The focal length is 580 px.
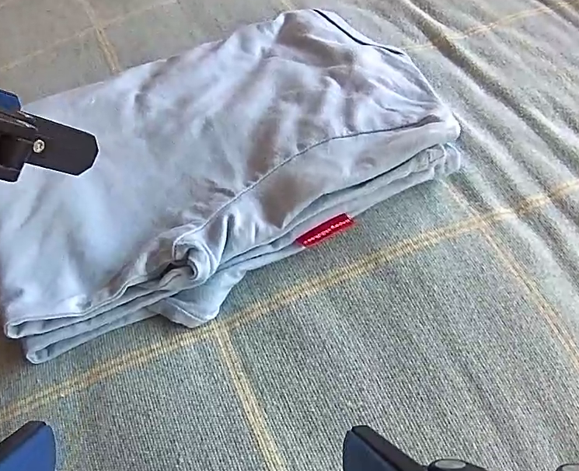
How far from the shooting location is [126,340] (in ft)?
0.892

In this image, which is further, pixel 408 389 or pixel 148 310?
pixel 148 310

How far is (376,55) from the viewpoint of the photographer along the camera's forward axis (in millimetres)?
378

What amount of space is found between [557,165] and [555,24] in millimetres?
185

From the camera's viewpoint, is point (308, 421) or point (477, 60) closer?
point (308, 421)

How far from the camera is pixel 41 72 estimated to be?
0.435m

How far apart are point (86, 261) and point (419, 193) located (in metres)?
0.185

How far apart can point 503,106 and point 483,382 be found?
206mm

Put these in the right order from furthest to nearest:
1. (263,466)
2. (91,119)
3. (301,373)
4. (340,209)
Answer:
(91,119) > (340,209) > (301,373) > (263,466)

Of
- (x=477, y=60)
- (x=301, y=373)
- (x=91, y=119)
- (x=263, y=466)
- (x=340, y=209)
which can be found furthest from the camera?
(x=477, y=60)

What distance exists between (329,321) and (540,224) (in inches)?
5.43

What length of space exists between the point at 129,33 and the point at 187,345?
0.993 ft

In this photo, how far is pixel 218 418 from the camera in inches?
9.62

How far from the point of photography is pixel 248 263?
0.941 ft

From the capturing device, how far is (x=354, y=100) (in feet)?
1.122

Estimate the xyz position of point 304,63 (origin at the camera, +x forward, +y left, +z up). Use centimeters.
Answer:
(37.5, -1.2, 11.5)

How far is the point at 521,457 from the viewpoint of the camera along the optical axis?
0.740ft

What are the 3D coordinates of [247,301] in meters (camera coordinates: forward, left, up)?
(0.283, 0.021, -0.033)

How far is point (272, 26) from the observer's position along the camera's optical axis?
0.402 m

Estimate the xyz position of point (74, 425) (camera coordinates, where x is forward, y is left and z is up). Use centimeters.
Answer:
(24.4, 9.9, -8.7)

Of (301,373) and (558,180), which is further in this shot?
(558,180)

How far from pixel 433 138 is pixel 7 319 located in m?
0.237

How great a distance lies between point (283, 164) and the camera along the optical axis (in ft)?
1.029
